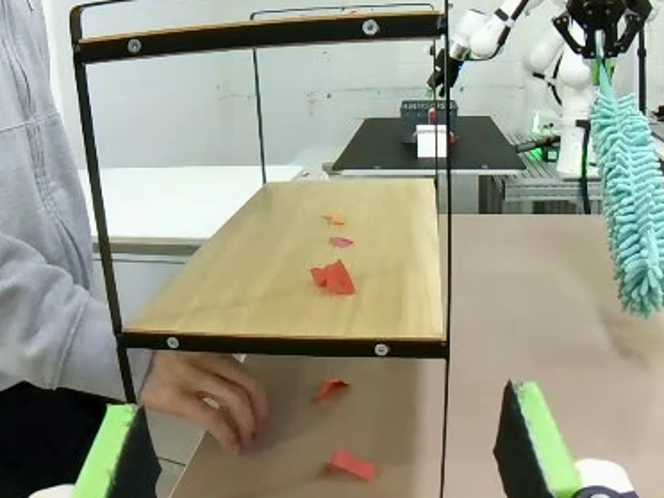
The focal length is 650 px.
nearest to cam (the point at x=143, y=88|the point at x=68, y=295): the point at x=68, y=295
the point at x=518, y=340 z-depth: 0.694 metres
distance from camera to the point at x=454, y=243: 1.004 metres
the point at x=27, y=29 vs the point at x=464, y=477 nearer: the point at x=464, y=477
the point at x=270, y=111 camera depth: 3.589 metres
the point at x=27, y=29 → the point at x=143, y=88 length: 1.972 metres
